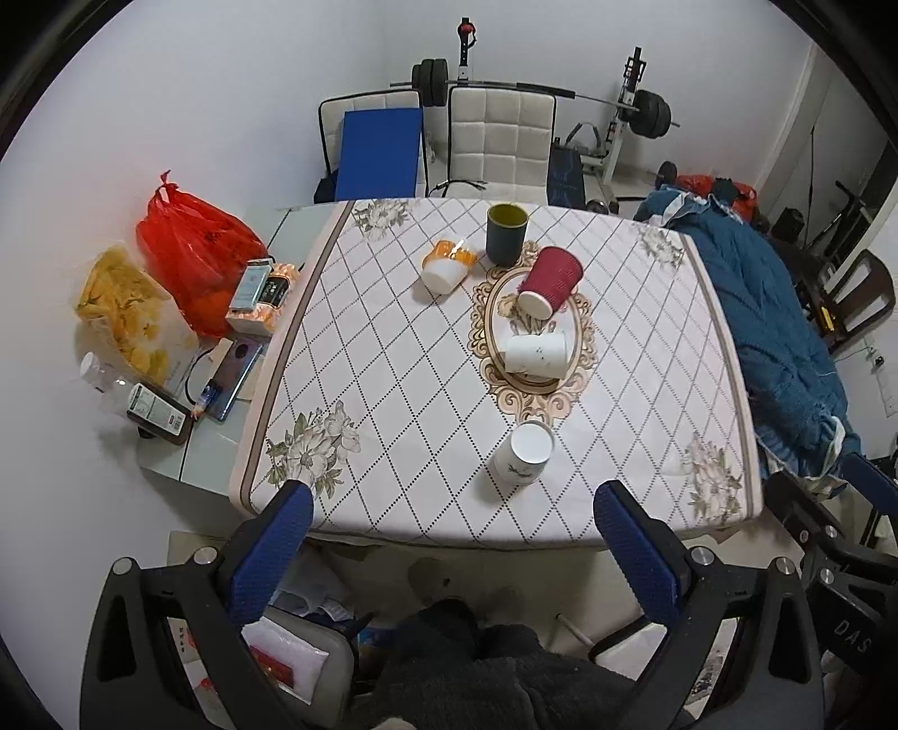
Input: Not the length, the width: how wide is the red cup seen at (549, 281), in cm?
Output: 7.8
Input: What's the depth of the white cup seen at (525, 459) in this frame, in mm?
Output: 378
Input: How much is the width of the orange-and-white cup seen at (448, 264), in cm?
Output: 10.1
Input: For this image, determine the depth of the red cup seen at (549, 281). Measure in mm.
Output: 521
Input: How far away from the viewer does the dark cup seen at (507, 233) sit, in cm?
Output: 54.2
